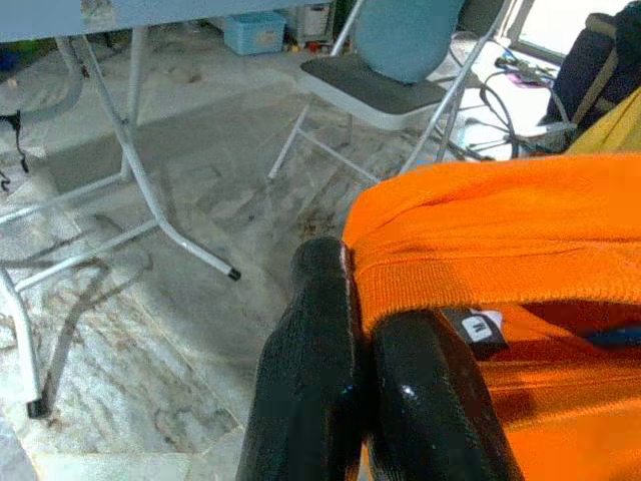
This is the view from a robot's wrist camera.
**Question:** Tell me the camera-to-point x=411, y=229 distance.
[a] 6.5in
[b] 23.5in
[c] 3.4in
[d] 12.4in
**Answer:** c

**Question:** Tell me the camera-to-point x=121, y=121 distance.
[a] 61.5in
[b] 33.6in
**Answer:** b

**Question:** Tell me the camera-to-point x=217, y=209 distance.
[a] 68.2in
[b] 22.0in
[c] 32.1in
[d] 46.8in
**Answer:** d

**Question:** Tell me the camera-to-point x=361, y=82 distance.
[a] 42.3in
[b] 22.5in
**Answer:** a

